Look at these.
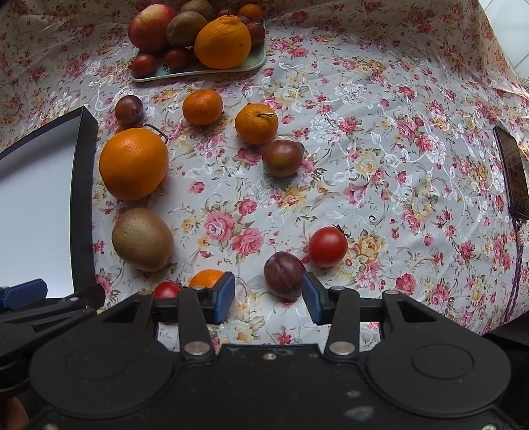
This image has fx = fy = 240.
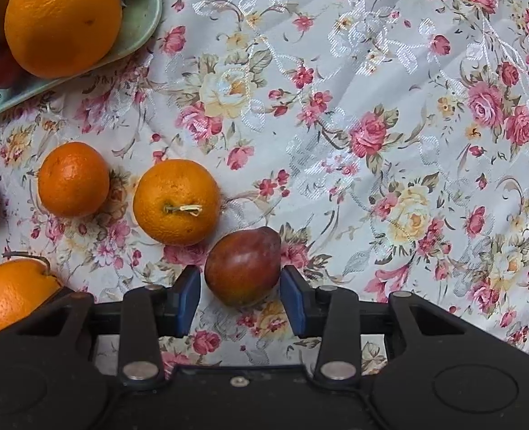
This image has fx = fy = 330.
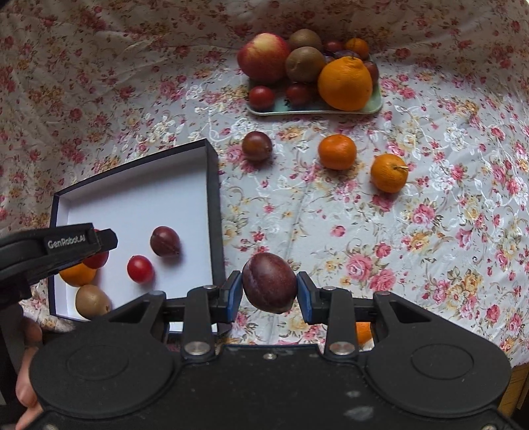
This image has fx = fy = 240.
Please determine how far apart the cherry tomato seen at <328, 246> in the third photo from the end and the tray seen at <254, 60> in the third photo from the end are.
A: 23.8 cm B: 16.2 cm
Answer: A
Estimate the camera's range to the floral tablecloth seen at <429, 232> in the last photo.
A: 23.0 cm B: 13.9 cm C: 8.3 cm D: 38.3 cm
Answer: A
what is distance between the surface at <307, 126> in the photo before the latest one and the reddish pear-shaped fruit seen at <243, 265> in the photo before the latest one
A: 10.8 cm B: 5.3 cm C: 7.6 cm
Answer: C
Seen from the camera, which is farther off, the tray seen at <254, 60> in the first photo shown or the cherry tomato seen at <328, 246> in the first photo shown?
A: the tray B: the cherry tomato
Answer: A
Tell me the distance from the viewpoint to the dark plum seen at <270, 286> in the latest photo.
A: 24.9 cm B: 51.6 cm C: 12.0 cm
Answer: C
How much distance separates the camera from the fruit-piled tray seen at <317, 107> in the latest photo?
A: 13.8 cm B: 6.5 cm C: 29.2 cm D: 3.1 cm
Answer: C
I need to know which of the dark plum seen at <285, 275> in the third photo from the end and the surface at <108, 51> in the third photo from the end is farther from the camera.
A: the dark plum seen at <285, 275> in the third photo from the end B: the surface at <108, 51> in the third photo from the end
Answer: B
